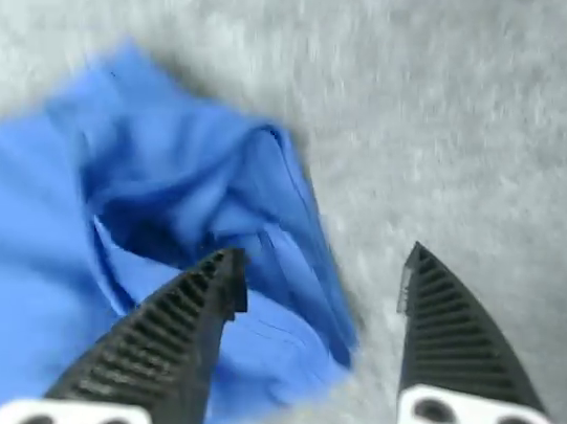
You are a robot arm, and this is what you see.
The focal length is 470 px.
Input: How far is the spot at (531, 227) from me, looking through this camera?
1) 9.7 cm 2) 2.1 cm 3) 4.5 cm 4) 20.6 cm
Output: 4)
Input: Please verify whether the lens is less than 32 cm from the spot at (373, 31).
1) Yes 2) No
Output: 1)
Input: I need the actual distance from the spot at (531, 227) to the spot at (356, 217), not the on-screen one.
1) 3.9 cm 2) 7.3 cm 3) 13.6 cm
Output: 2)
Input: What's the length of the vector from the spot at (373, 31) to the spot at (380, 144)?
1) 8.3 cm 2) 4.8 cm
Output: 2)
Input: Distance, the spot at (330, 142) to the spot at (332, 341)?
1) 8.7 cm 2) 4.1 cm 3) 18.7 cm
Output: 1)
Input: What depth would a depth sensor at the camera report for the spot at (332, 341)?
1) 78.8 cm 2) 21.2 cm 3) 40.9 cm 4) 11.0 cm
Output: 2)
